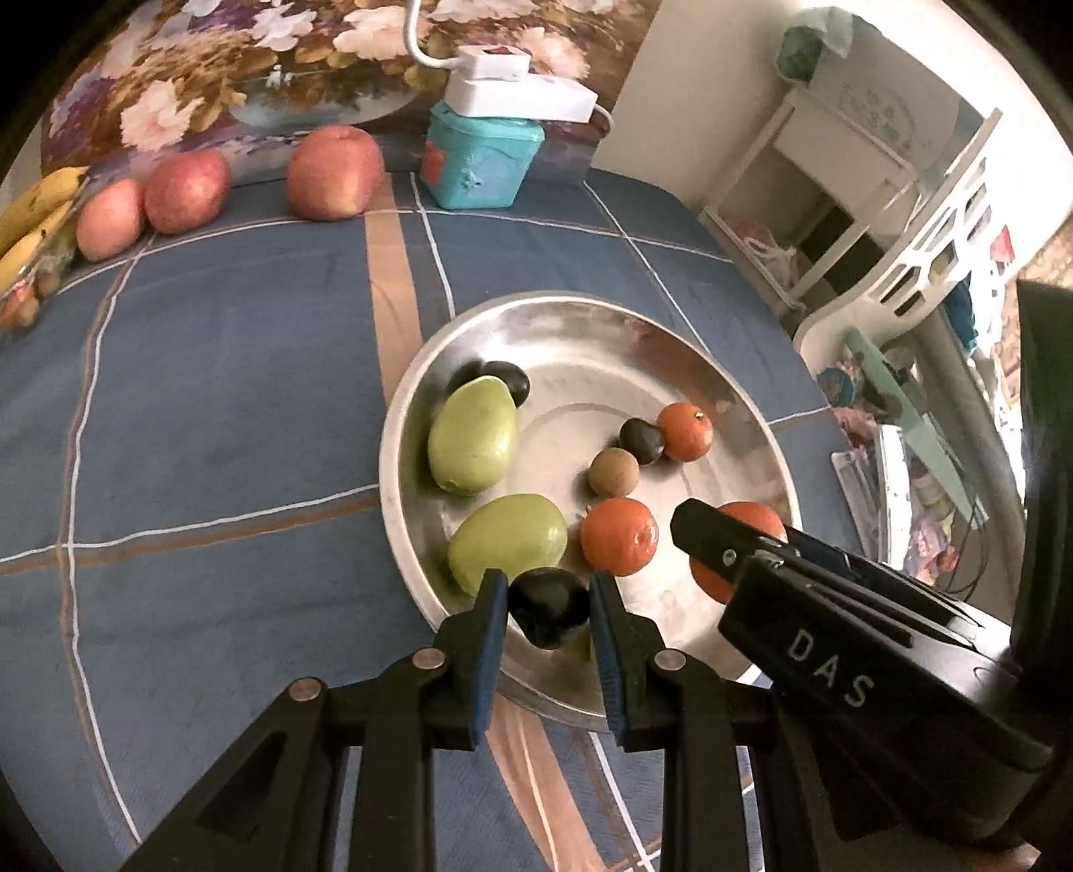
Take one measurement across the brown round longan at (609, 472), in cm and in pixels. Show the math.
Physical span ≈ 2.7 cm
Endpoints: (587, 475), (640, 470)
Span in the image = √((640 - 587)² + (475 - 470)²) = 53 px
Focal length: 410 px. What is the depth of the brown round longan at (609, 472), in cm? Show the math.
Depth = focal length · physical span / span in the image = 410 · 2.7 / 53 = 20.9 cm
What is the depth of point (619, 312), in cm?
23.9
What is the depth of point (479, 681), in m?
0.072
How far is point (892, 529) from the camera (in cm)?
27.0
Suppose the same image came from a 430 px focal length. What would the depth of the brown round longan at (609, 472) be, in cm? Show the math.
Depth = focal length · physical span / span in the image = 430 · 2.7 / 53 = 21.9 cm
